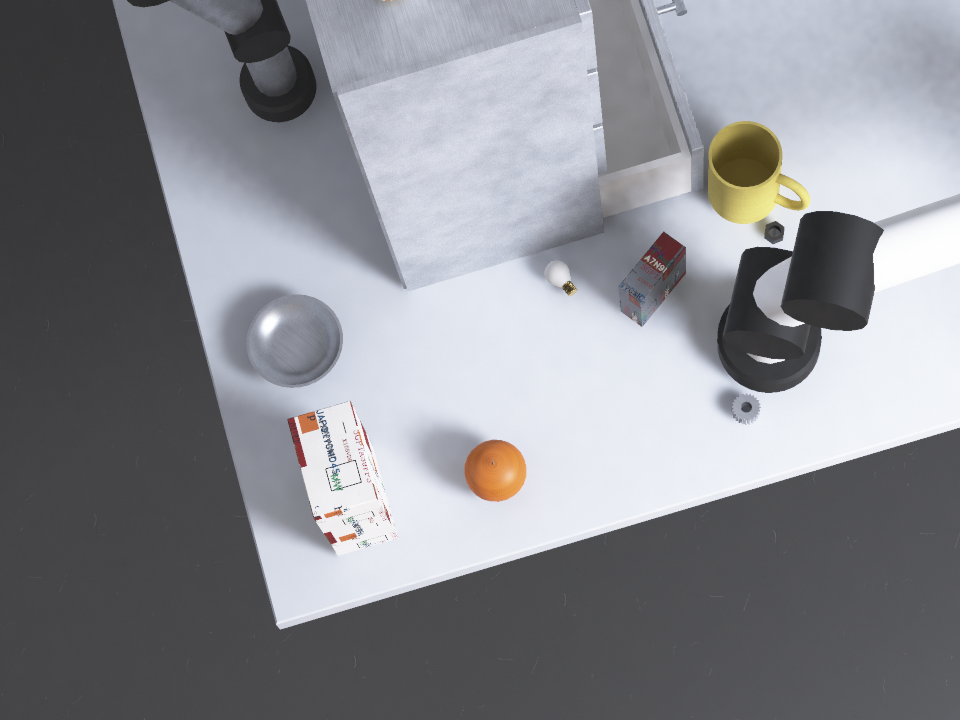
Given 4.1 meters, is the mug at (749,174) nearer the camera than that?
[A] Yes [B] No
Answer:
[A] Yes
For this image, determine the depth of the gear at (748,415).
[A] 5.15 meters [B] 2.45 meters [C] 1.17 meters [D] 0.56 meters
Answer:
[B] 2.45 meters
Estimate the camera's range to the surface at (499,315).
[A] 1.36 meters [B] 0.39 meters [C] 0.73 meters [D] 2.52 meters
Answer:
[D] 2.52 meters
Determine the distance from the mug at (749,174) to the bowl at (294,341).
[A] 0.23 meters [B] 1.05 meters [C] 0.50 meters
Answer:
[C] 0.50 meters
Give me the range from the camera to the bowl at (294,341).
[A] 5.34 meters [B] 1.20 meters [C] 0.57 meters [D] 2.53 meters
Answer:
[D] 2.53 meters
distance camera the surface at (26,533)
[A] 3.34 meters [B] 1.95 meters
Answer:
[A] 3.34 meters
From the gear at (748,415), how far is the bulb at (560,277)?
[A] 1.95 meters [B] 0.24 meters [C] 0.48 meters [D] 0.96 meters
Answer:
[B] 0.24 meters
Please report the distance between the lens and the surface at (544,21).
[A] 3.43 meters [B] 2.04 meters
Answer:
[B] 2.04 meters
